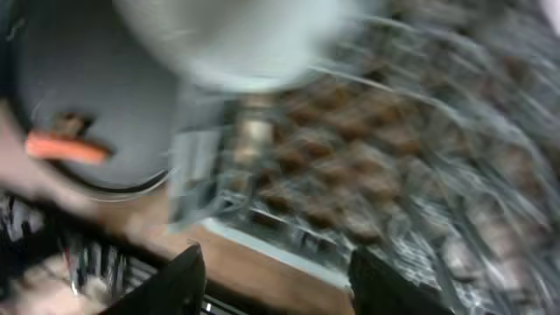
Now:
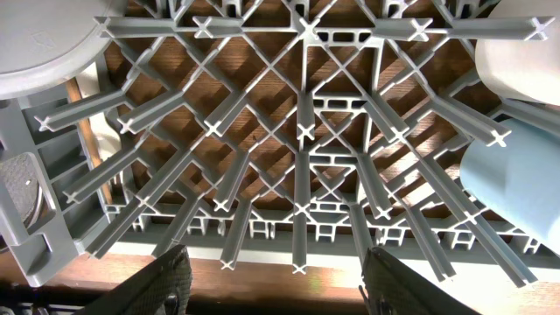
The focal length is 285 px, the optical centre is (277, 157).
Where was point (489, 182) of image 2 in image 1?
out of view
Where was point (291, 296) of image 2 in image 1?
out of view
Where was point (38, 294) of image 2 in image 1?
[125, 247]
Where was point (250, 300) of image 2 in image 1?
out of view
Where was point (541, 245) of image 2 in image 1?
out of view
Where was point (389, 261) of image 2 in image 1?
on the gripper
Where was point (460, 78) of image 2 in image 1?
out of view
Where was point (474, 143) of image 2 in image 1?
out of view
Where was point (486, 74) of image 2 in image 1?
out of view
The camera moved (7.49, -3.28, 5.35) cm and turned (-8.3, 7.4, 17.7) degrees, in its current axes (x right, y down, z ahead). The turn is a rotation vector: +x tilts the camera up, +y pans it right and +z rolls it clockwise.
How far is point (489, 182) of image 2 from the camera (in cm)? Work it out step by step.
In image 1: out of view, so can't triangulate
Depth: about 20.1 cm
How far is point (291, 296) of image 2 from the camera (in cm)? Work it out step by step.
In image 1: out of view, so can't triangulate
Depth: about 35.2 cm
